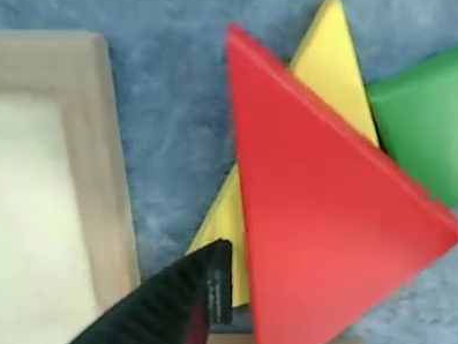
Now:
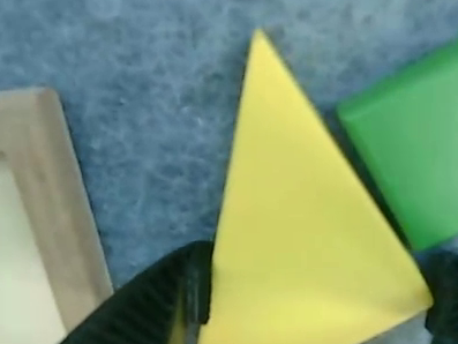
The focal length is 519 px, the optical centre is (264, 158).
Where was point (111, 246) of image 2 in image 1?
[135, 185]
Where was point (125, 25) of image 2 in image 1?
out of view
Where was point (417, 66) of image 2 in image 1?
[439, 58]
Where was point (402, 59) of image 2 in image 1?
[426, 49]
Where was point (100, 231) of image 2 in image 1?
[127, 168]
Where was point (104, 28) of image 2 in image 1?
out of view
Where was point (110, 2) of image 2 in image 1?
out of view
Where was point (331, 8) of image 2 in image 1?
out of view
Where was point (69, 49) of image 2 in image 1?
out of view
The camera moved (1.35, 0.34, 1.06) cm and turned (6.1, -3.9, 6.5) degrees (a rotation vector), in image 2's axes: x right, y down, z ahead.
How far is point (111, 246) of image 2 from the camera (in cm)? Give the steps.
Match in image 1: (135, 185)
Lens distortion: small
Corrected for the turn = (135, 185) rotated by (-6.1, 3.9, -6.5) degrees = (178, 253)
Shift in x = 178 - 111 = 67 px
Pixels from centre = 178 - 264 = -86 px
Depth = (focal length * move right - pixels from centre * move ahead) / shift = (519 * 1.35 - (-86) * 1.06) / 67 = (700.65 - (-91.16)) / 67 = 791.81 / 67 = 11.8 cm
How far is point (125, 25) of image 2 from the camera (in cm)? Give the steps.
Match in image 1: out of view, so can't triangulate
Estimated depth: about 10.1 cm
